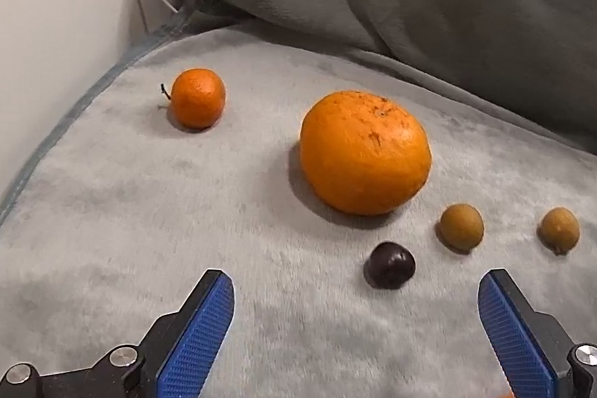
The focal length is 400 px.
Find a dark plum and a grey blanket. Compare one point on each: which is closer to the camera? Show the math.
Dark plum: at (390, 265), depth ≈ 18.7 cm
Grey blanket: at (298, 387), depth ≈ 14.2 cm
Comparison: 14.2 < 18.7
Closer to the camera: grey blanket
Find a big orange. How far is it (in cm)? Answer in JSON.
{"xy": [364, 152], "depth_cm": 19.1}
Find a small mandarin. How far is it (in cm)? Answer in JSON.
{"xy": [196, 98], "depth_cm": 21.7}
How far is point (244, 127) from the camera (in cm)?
24.4
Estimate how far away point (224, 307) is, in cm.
10.7
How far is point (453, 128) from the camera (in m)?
0.30
